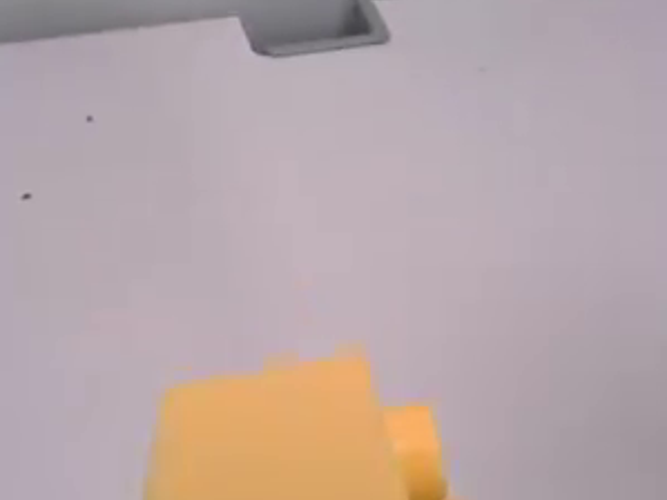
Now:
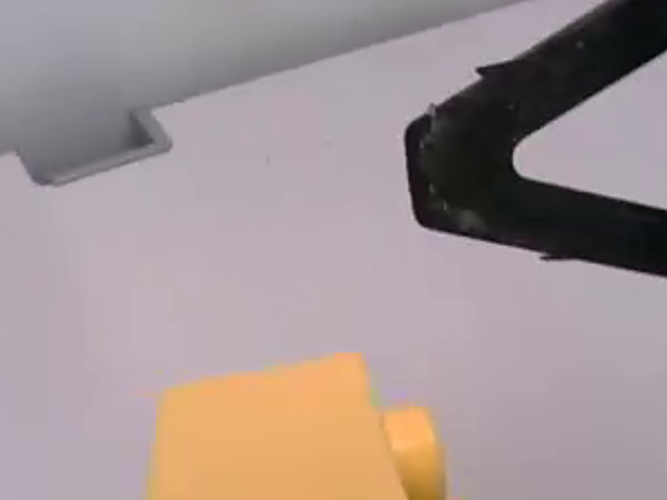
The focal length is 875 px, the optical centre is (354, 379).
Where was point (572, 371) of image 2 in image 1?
out of view
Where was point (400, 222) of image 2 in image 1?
[602, 157]
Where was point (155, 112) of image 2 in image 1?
[377, 3]
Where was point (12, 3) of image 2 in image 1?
out of view
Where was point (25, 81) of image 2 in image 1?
out of view
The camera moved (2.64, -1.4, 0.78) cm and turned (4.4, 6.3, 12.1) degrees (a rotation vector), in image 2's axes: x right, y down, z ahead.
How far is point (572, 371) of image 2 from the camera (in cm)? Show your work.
In image 1: out of view, so can't triangulate
Depth ≈ 35.3 cm
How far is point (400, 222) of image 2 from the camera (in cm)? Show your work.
In image 1: (602, 157)
Lens distortion: small
With the camera's turn undone = (602, 157) rotated by (-4.4, -6.3, -12.1) degrees = (455, 196)
Disparity in x = 455 − 400 = 55 px
Pixels from centre = 455 − 354 = 101 px
Depth = (focal length × move right − pixels from centre × move ahead) ÷ disparity = (875 × 2.64 − 101 × 0.78) ÷ 55 = (2310 − 78.78) ÷ 55 = 2231.22 ÷ 55 = 40.6 cm
